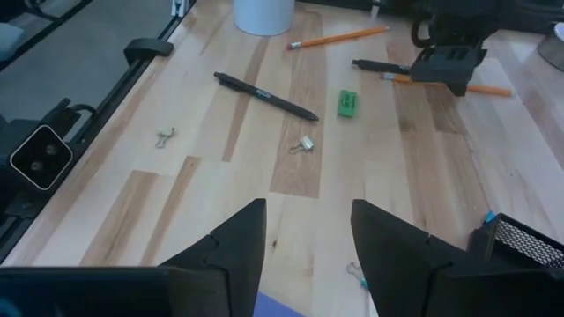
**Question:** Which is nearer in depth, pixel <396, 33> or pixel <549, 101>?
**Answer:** pixel <549, 101>

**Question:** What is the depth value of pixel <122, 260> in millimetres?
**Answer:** 218

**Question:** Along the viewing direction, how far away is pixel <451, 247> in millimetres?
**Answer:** 69

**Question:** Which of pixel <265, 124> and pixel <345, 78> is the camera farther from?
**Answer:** pixel <345, 78>

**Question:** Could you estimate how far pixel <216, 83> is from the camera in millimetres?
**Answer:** 357

